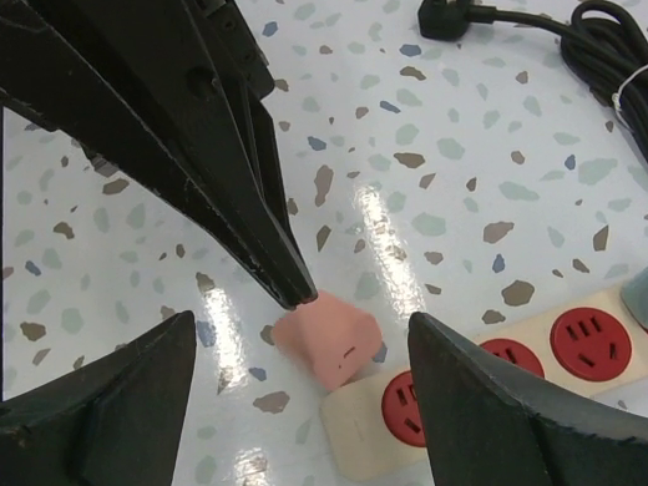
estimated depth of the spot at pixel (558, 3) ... 37.3 cm
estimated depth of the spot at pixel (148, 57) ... 12.3 cm
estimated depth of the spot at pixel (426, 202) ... 31.8 cm
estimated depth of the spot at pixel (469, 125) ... 33.9 cm
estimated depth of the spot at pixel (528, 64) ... 35.4 cm
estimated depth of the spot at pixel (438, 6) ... 35.7 cm
